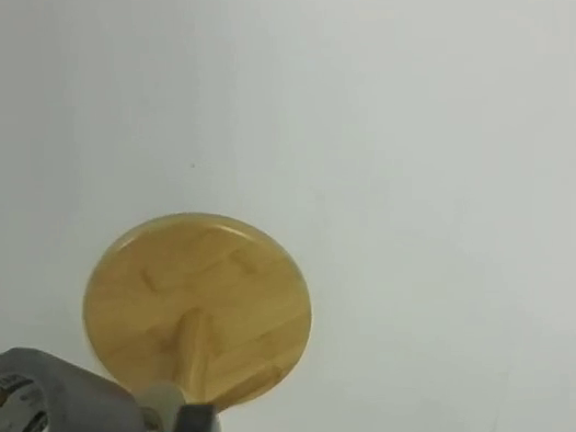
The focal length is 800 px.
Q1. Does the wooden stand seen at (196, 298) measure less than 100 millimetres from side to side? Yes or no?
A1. No

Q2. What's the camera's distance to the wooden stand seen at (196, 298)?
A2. About 57.0 centimetres

